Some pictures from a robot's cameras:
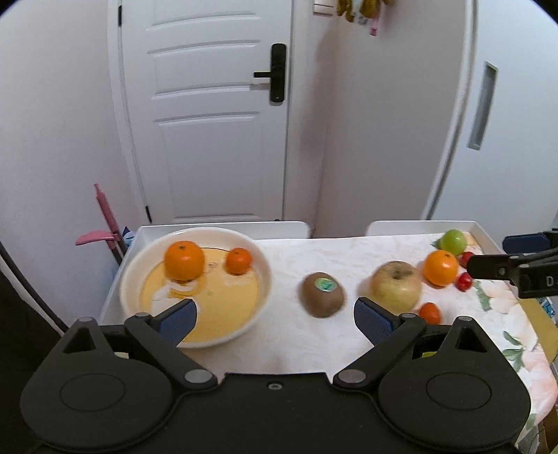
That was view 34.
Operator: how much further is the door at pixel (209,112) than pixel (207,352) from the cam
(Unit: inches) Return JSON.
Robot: {"result_in": 30.9}
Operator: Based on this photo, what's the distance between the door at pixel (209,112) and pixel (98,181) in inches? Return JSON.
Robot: {"result_in": 23.0}
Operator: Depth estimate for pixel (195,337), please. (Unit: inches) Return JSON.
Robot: {"result_in": 10.9}
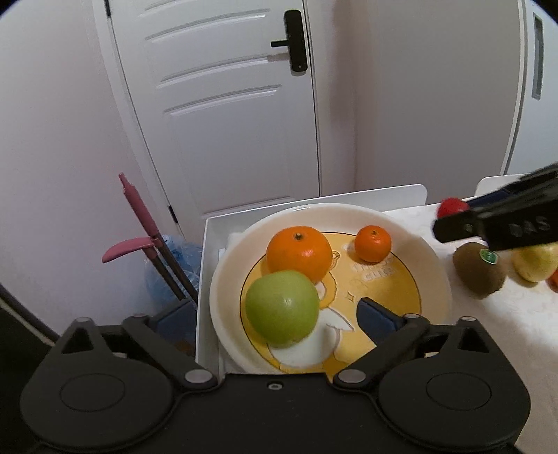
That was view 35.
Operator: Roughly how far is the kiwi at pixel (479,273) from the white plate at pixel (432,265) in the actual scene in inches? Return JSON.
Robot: {"result_in": 2.1}
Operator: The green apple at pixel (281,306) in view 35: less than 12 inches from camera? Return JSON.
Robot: {"result": true}
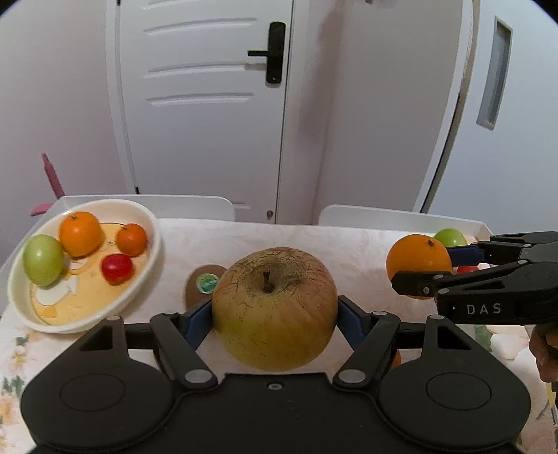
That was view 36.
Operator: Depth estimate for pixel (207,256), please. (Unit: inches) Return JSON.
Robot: {"result_in": 11.0}
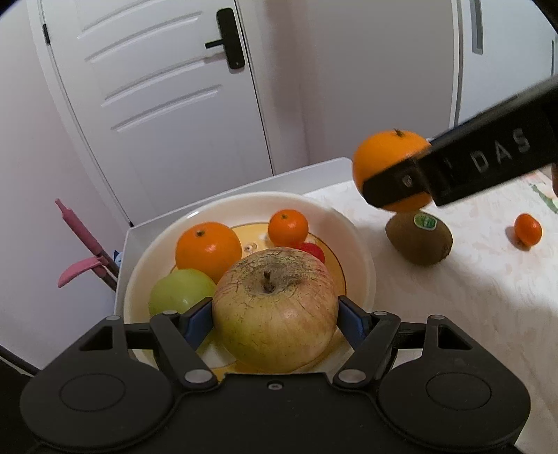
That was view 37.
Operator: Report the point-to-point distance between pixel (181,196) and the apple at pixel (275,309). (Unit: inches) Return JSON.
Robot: {"result_in": 47.1}
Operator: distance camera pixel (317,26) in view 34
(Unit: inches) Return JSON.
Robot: {"result_in": 32.6}
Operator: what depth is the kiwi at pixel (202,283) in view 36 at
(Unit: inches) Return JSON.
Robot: {"result_in": 8.1}
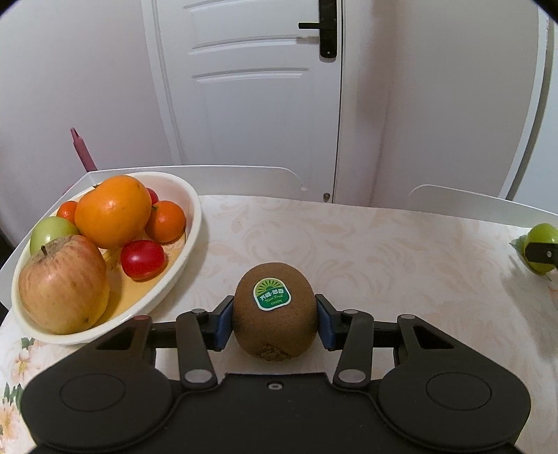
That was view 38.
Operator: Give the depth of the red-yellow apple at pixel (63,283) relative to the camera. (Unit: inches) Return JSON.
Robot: {"result_in": 4.5}
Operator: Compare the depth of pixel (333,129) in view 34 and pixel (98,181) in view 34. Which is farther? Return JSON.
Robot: {"result": "pixel (333,129) in view 34"}
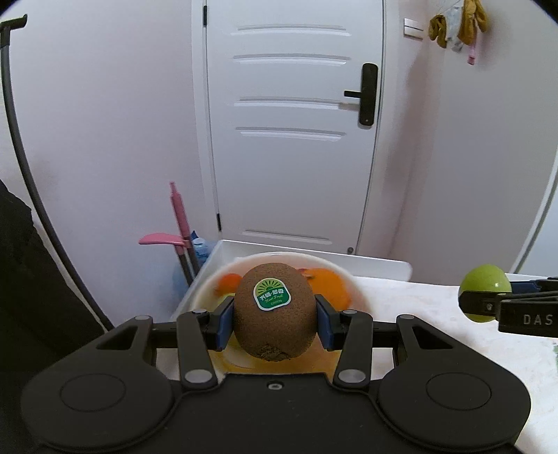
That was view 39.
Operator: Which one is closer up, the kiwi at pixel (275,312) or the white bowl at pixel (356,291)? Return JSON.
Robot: {"result": "kiwi"}
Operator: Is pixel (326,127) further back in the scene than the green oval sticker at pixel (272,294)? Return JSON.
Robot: {"result": true}
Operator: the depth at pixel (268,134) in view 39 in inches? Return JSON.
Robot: {"result_in": 43.8}
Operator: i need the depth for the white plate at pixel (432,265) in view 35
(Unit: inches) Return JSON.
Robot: {"result_in": 8.0}
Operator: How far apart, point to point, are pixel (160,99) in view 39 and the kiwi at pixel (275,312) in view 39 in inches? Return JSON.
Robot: {"result_in": 39.1}
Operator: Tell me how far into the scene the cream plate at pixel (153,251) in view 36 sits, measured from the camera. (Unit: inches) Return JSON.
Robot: {"result_in": 9.1}
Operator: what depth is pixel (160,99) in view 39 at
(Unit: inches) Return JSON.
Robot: {"result_in": 31.7}
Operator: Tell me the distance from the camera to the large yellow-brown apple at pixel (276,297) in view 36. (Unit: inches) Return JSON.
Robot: {"result_in": 4.6}
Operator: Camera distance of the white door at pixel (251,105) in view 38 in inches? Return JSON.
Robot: {"result_in": 39.6}
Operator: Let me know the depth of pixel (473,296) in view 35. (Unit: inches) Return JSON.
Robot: {"result_in": 8.0}
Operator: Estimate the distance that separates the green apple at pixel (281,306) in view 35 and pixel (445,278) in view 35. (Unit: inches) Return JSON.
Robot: {"result_in": 5.6}
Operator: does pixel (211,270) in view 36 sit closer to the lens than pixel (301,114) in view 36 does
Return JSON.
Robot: {"result": true}
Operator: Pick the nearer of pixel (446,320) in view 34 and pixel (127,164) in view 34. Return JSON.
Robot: {"result": "pixel (446,320) in view 34"}
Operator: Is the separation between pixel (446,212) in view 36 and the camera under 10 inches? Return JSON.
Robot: {"result": false}
